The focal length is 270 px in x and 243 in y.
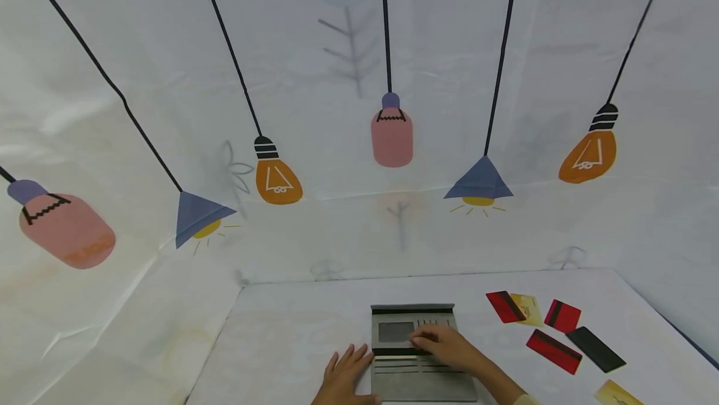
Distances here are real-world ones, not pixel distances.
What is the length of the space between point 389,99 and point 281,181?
0.282 metres

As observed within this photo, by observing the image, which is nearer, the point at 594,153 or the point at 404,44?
the point at 404,44

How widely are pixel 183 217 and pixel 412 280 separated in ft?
1.882

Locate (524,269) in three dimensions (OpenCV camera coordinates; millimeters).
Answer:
(442, 201, 724)

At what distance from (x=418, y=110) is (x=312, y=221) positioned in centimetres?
35.1

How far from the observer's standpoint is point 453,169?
537 mm

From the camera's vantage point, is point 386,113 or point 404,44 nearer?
point 404,44

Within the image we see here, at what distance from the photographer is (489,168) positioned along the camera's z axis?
0.531 meters

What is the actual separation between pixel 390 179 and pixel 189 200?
41.7cm

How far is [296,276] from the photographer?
0.755 m

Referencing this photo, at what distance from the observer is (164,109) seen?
454 millimetres

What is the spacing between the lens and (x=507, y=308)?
2.060ft

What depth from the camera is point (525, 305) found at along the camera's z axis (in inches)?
24.76

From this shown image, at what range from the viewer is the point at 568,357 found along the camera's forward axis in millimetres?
529

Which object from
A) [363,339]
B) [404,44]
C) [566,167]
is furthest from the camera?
[363,339]

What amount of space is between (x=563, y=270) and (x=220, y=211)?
2.877 ft

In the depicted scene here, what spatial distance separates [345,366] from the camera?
0.527 metres

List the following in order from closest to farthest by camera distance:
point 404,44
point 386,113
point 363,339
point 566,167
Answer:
point 404,44 < point 386,113 < point 566,167 < point 363,339

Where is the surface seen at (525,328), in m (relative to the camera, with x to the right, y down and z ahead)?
(0.359, 0.304, 0.584)

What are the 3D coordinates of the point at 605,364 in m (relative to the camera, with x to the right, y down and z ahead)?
(0.467, 0.342, 0.512)

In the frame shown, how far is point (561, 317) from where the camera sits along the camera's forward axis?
599 mm

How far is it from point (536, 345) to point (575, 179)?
0.385 meters
